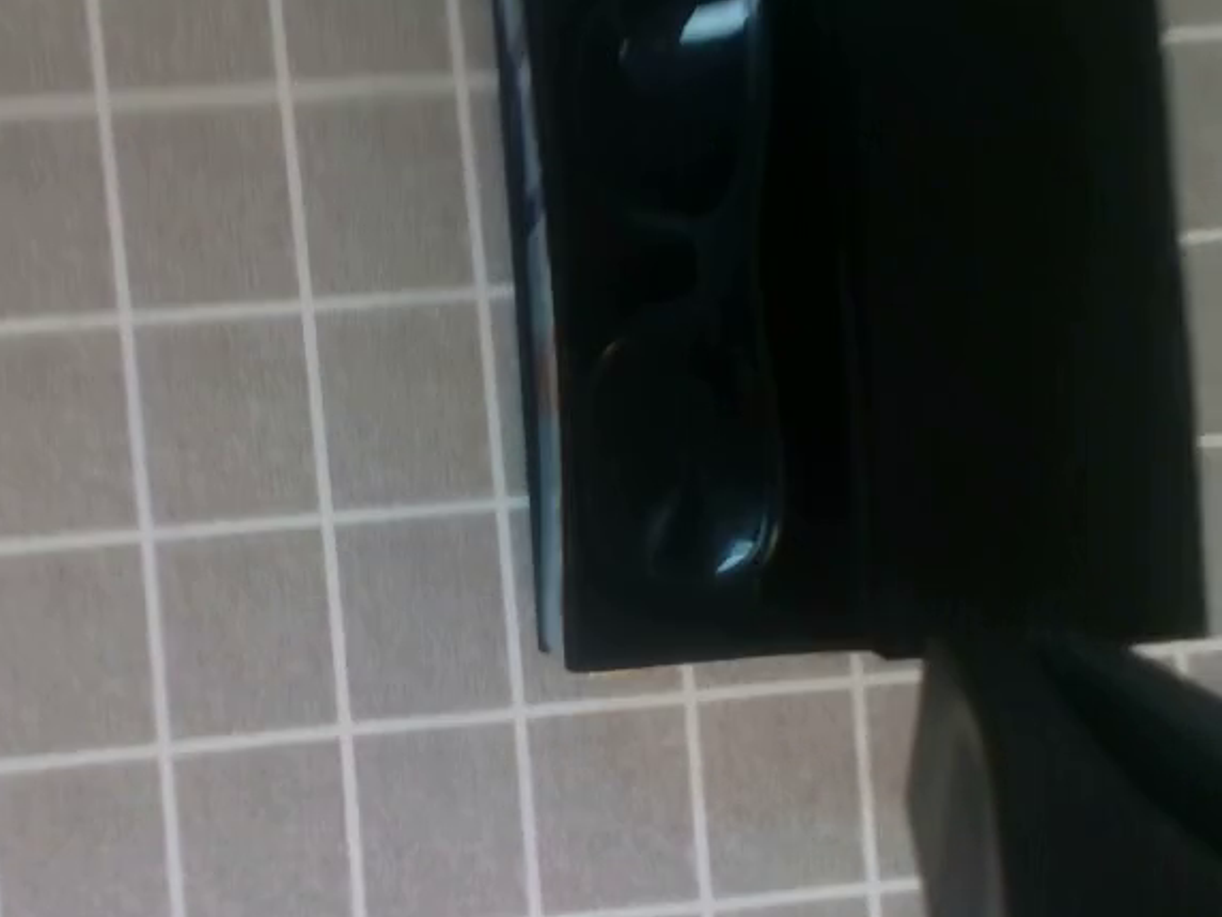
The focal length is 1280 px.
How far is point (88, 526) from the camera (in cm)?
28.2
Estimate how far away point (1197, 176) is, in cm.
30.1
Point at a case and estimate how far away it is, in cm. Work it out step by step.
Location: (964, 293)
Edges: (520, 314), (1179, 272)
Size in the image = sqrt((1179 - 520)**2 + (314 - 272)**2) = 660 px
Actual size ~ 13.7 cm
Distance from the camera = focal length * actual size / size in the image = 1280 * 13.7 / 660 = 26.6 cm
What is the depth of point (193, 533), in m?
0.284
